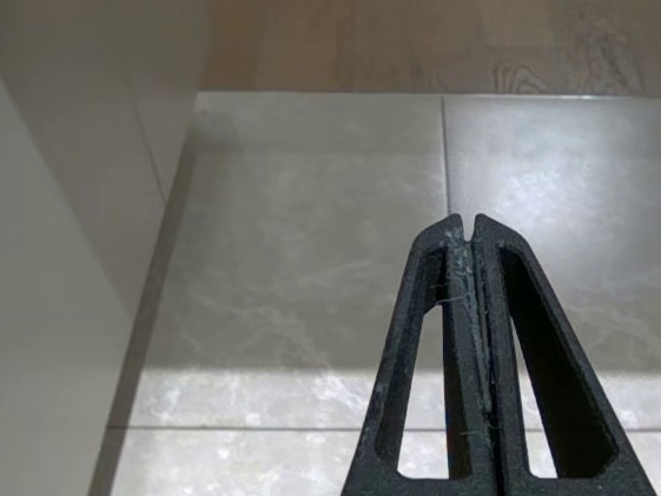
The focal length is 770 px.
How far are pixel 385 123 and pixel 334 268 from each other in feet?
1.01

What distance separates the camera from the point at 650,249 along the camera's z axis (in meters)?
1.01

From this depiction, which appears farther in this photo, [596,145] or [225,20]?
[225,20]

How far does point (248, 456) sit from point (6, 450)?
12.33 inches

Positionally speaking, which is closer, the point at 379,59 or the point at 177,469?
the point at 177,469

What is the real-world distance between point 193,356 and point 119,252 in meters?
0.19

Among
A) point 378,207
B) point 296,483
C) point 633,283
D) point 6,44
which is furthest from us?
point 378,207

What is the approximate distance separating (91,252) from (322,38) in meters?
0.77

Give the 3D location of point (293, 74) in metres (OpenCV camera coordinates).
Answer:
(-0.060, -0.286, 1.297)

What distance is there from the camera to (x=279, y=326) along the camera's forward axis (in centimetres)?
94.4

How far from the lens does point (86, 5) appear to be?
699 millimetres

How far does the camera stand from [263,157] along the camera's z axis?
1.15 meters

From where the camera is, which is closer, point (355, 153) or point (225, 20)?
point (355, 153)

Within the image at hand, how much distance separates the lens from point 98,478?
824 millimetres

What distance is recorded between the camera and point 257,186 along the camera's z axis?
111.3cm

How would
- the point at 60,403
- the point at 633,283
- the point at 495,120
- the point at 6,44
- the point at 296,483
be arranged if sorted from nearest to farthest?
the point at 6,44 < the point at 60,403 < the point at 296,483 < the point at 633,283 < the point at 495,120

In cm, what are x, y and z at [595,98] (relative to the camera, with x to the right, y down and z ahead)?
(43.2, -24.5, 123.5)

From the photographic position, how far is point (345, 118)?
3.983 ft

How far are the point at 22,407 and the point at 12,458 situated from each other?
38mm

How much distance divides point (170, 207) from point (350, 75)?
1.301 ft

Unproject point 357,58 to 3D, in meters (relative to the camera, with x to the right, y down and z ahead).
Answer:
(0.047, -0.323, 1.326)

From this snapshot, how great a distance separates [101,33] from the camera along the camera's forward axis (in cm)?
73.8

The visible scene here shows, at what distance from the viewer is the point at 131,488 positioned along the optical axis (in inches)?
32.05
